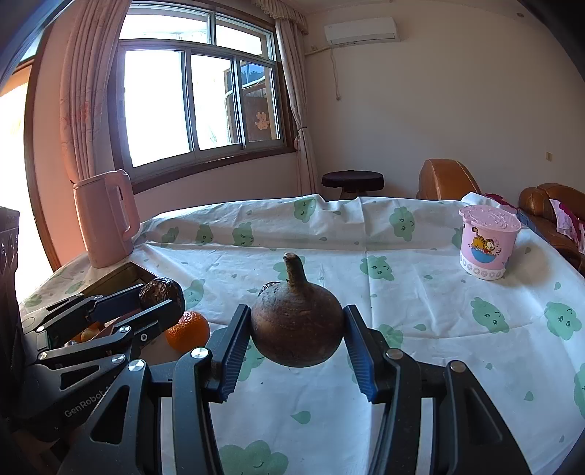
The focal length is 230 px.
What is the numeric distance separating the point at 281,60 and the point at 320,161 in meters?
1.265

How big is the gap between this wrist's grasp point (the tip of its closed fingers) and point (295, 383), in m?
0.077

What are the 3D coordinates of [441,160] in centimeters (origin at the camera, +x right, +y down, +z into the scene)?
(91.9, -57.5, 111.2)

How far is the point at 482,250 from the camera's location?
0.221 meters

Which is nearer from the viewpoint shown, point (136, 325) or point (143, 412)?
point (143, 412)

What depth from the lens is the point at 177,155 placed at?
4.050ft

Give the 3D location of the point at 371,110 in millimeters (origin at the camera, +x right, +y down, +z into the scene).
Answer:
(800, -1476, 1917)

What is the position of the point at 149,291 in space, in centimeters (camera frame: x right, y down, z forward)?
(-11.2, 3.0, 14.5)

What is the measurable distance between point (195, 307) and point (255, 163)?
176.9cm

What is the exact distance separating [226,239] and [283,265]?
0.498 feet

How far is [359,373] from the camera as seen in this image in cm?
7.8

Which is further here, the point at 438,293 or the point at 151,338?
the point at 438,293

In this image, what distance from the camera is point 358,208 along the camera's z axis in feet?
1.241

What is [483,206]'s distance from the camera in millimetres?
253

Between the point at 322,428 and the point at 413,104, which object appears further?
the point at 413,104

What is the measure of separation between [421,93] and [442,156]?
0.692m

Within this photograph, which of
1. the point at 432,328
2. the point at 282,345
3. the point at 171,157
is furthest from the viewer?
the point at 171,157

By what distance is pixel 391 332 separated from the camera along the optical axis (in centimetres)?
19.0

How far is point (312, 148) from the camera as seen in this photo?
7.363 ft

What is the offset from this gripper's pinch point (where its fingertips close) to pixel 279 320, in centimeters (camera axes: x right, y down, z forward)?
(-0.8, -0.6, -3.4)

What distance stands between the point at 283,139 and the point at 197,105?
1.044 metres

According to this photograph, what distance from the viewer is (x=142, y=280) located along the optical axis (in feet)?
1.008

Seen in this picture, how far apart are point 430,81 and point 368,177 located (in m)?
1.313

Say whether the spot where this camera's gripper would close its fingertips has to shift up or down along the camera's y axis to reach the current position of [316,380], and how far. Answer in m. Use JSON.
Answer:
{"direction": "down", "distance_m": 0.068}

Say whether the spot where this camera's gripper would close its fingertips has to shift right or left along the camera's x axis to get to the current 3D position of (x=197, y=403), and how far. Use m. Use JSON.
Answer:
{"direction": "left", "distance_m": 0.030}

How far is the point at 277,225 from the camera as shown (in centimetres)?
39.8

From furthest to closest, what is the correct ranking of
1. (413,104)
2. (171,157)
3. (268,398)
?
(413,104) > (171,157) > (268,398)
